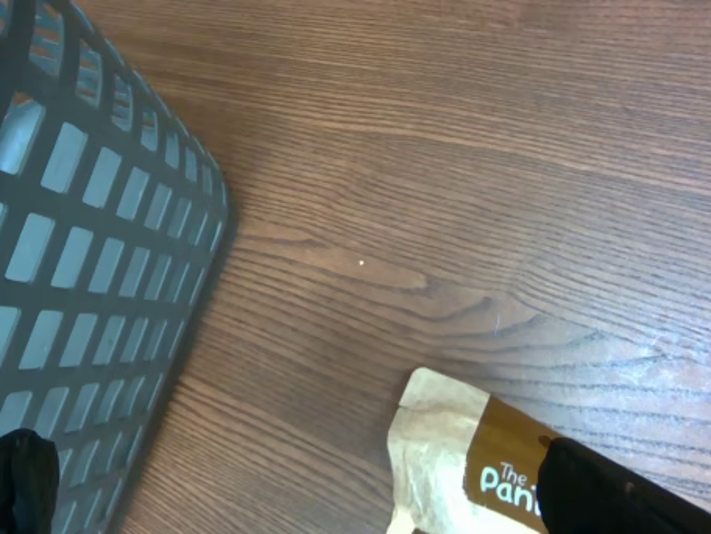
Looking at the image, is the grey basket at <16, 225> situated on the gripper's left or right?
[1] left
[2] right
1
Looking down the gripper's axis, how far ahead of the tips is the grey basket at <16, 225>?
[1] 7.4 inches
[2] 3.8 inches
2
